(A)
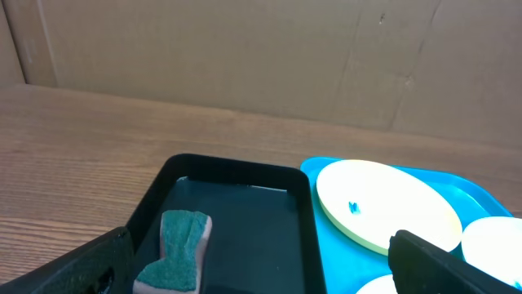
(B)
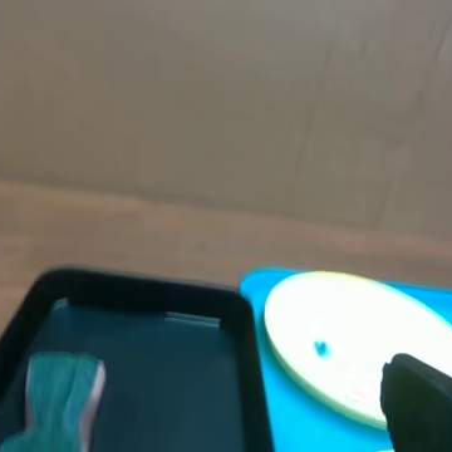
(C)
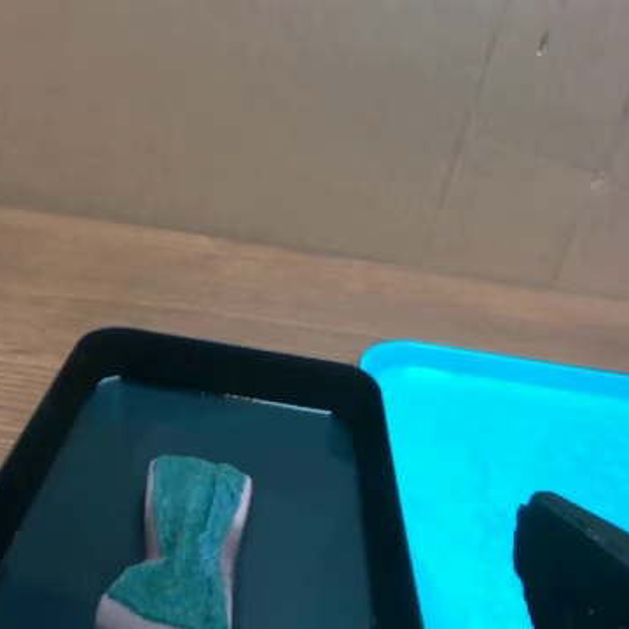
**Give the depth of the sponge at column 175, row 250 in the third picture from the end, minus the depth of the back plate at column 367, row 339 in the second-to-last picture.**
-13.9 centimetres.

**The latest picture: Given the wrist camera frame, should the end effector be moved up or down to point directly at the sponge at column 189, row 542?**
Down.

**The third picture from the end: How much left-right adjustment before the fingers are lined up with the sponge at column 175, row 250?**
Left by 8.1 centimetres.

